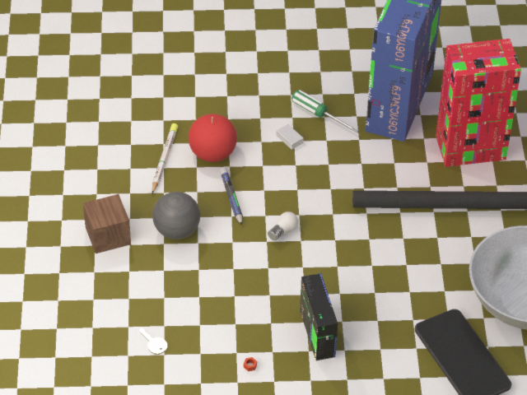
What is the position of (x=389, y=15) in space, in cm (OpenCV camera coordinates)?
(17.6, -25.6, 249.6)

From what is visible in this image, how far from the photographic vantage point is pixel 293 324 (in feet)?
7.847

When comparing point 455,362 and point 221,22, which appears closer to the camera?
point 455,362

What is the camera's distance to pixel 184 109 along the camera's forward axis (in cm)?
265.7

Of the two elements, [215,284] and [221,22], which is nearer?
[215,284]

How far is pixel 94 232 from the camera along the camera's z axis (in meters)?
2.435

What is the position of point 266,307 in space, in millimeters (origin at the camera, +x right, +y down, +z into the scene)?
(4, 149, 2411)

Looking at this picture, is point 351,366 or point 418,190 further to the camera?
point 418,190

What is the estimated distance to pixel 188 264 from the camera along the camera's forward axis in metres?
2.459

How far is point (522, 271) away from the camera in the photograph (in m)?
2.447

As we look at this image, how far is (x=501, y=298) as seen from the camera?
2420mm

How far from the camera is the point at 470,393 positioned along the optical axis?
231.0 cm

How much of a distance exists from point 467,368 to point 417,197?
0.290 m

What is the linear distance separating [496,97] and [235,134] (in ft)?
1.232

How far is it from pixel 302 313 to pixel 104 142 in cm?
43.0

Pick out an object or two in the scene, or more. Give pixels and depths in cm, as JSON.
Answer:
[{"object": "pencil", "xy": [164, 156], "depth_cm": 257.9}, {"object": "bulb", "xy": [283, 225], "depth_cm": 247.8}]

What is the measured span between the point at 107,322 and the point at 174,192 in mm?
207

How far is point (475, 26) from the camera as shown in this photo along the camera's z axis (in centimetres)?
278.3
